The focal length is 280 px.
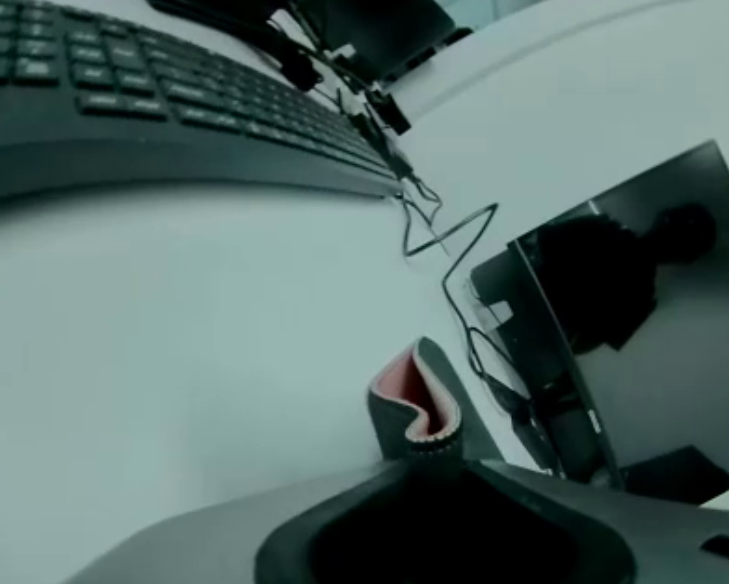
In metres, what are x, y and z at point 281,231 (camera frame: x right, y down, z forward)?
(-0.049, -0.036, 0.170)

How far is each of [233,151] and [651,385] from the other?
0.530 metres

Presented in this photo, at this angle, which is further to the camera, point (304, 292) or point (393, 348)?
point (393, 348)

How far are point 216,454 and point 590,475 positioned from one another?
0.662 metres

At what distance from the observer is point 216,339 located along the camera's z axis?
106 mm

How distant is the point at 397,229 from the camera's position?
34.2 centimetres

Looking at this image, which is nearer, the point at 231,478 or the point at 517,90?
the point at 231,478

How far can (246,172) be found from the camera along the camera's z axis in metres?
0.153

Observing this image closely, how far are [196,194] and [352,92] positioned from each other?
0.385 m

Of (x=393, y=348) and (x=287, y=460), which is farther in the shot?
(x=393, y=348)

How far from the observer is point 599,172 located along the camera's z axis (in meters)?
0.428

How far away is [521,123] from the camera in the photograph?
1.613 feet

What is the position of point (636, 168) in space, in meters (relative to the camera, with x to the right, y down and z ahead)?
(0.528, -0.280, 0.386)

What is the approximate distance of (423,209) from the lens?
50.4 centimetres

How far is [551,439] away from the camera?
36.0cm

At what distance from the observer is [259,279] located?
0.138 metres

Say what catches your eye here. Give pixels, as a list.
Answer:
- mat (411, 406)

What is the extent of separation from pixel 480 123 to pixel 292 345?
2.038ft
